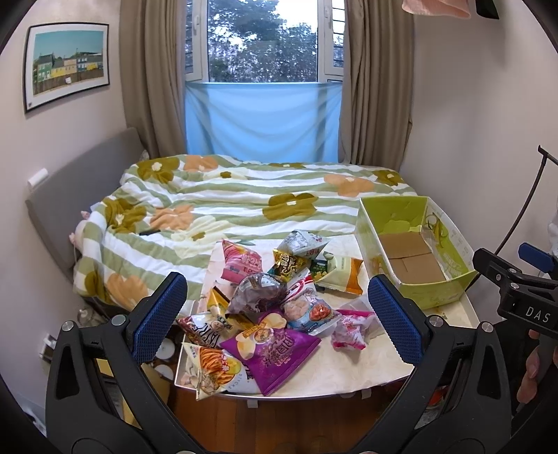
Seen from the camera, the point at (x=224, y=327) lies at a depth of 33.3 cm.
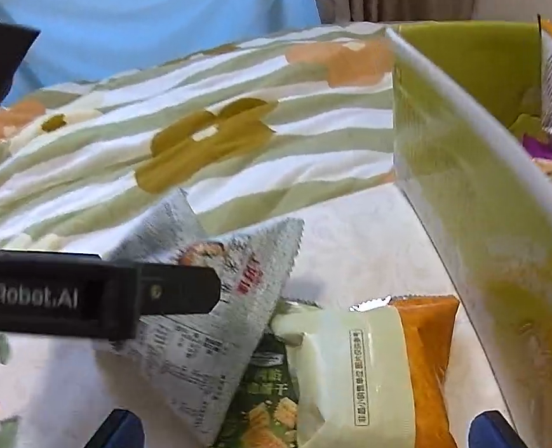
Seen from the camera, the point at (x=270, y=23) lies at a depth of 125.7 cm.
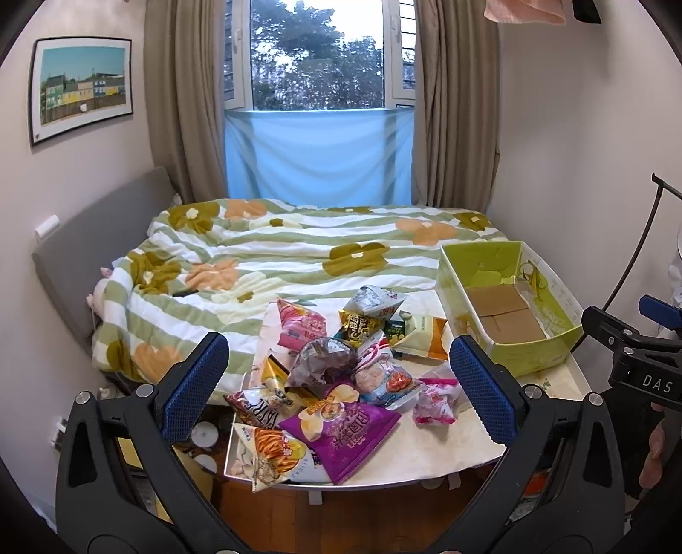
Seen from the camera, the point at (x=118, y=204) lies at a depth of 90.8 cm.
